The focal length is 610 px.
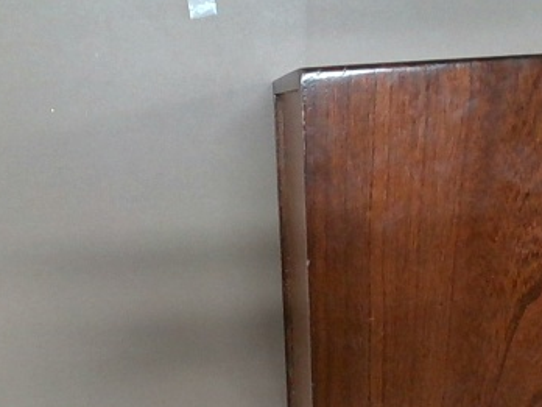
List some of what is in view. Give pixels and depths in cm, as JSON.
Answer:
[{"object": "box", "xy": [505, 315], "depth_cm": 38.1}]

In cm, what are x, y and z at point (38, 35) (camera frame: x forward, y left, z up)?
(52.9, 20.9, 15.1)

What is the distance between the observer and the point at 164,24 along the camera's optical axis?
21.17 inches

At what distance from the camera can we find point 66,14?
1.734 ft

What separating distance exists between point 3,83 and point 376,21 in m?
0.340

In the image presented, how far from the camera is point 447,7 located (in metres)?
0.557

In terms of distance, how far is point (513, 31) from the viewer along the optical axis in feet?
1.857

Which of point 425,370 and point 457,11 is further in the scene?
point 457,11

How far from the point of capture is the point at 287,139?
1.510 feet

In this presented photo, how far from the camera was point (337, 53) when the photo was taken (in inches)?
21.87

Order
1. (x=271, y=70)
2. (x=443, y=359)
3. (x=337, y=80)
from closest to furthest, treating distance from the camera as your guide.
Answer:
(x=337, y=80) < (x=443, y=359) < (x=271, y=70)

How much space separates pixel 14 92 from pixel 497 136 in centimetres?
40.7

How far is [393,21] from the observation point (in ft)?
1.822

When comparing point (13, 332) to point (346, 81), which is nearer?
point (346, 81)

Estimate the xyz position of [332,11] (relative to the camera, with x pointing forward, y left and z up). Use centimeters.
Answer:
(54.9, -5.3, 16.9)

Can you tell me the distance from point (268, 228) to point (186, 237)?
79mm

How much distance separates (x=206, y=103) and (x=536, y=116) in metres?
0.286

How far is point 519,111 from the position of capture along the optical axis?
36.2 centimetres
